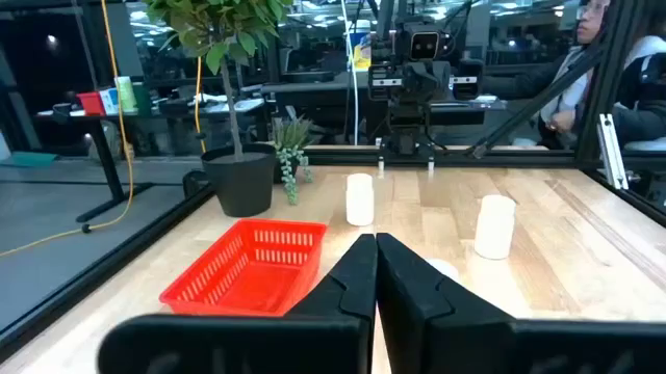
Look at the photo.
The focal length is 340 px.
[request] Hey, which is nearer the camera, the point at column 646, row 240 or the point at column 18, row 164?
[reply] The point at column 646, row 240 is closest.
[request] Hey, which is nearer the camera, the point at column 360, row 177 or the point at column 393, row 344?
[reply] The point at column 393, row 344 is closest.
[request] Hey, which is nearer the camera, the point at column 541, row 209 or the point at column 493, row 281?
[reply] The point at column 493, row 281 is closest.
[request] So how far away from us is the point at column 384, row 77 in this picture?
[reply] Approximately 0.55 m.
